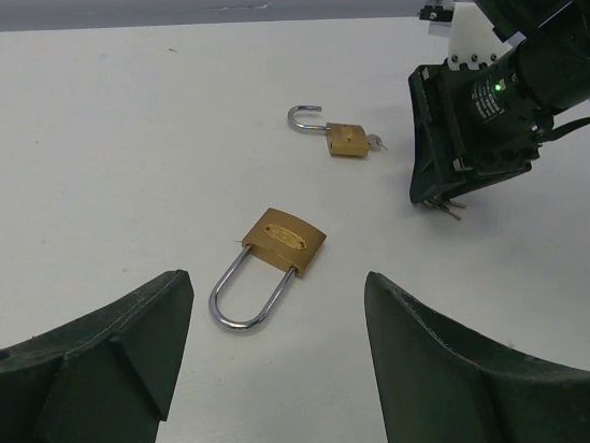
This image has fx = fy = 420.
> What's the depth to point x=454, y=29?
13.4 in
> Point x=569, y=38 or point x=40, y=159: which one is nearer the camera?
point x=569, y=38
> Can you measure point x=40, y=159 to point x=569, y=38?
16.4 in
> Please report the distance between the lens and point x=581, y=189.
19.0 in
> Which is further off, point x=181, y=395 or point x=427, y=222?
point x=427, y=222
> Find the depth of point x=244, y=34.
23.8 in
